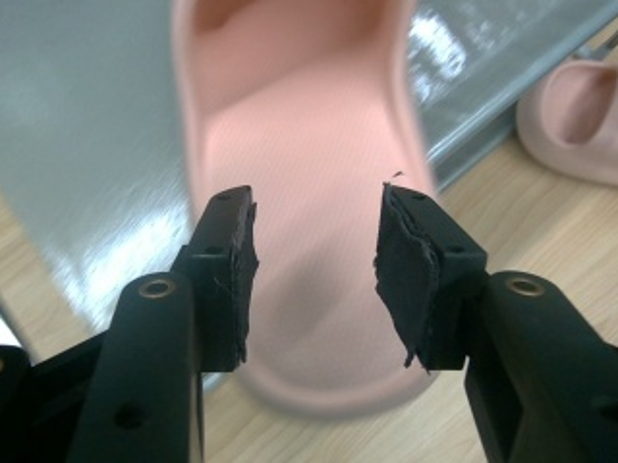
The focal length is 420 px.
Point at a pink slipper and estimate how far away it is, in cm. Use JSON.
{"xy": [607, 114], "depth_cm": 32.8}
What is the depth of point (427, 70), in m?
0.197
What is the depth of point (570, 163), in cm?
35.4
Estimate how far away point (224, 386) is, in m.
0.336
